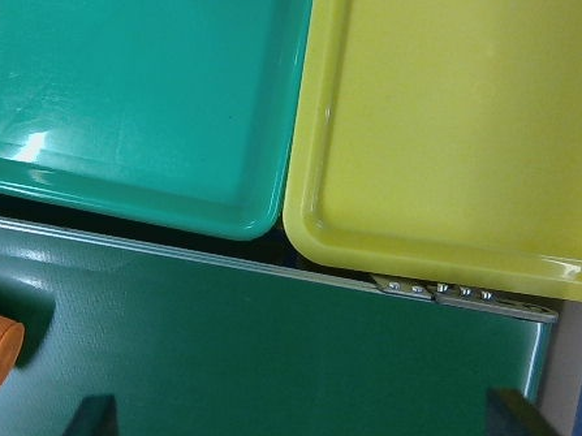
Quick one: fingertip distance to the yellow tray at 479,141? [cm] Roughly is fine. Just the number. Answer: 33
